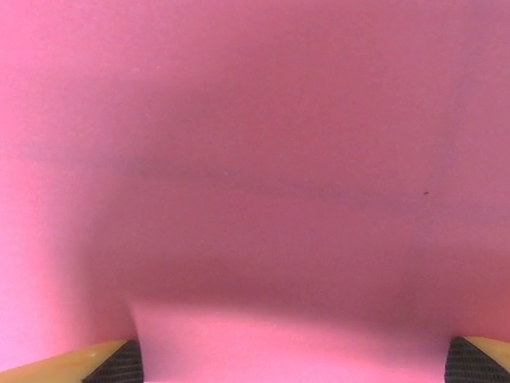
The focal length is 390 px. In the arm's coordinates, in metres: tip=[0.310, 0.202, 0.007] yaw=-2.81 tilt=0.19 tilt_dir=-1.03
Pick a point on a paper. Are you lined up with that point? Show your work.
Paper: pixel (286, 119)
Going straight down, the gripper lands at: (294, 358)
Gap right in the image ≈ 0.000 m
Gap up in the image ≈ 0.055 m
Image right, in the arm's axes = (cos(yaw), sin(yaw)) = (cos(-2.81), sin(-2.81)) = (-0.946, -0.326)
Image up, in the arm's axes = (-sin(yaw), cos(yaw)) = (0.326, -0.946)
Move = gap right × image right + gap up × image up = 0.000 × (-0.946, -0.326) + 0.055 × (0.326, -0.946) = (0.018, -0.052) m
Target = tip + move = (0.310, 0.202) + (0.018, -0.052) = (0.328, 0.150) m
Distance to move = √(0.018² + (-0.052)²) = 0.055 m
Lined up (within 0.02 m)? 0.055 ≥ 0.02, so no
